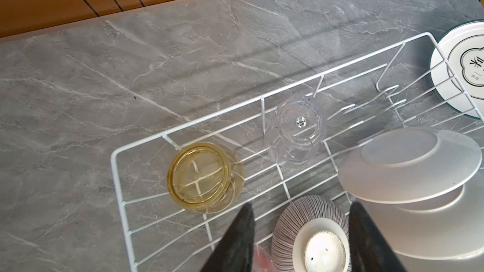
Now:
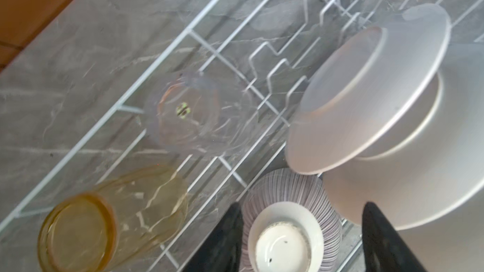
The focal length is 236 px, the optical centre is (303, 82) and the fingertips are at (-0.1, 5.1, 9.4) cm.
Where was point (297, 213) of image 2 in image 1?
[339, 231]
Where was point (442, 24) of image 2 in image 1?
[481, 154]
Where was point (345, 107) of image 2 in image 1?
[398, 172]
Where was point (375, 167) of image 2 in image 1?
[406, 216]
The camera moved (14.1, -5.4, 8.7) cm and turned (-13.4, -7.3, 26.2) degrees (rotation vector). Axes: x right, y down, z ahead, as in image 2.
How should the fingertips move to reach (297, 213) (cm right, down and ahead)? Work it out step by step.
Same point in image 1: (339, 231)
Lens distortion: small
With the camera's turn undone = (339, 231) rotated by (13.4, 7.3, -26.2) degrees = (412, 134)
Shift in x = 412 - 297 = 115 px
Pixels from centre = 412 - 303 = 109 px
Depth = (focal length · move right - pixels from centre · move ahead) / shift = (236 · 14.1 - 109 · 8.7) / 115 = (3327.6 - 948.3) / 115 = 2379.3 / 115 = 20.7 cm
Right of the camera ≈ -0.5 cm
Down from the camera ≈ 10.7 cm
Offset = (right, down, depth) - fingertips = (-0.5, 10.7, 20.7) - (-0.1, 5.1, 9.4) = (-0.4, 5.6, 11.3) cm
Between the fingers? no
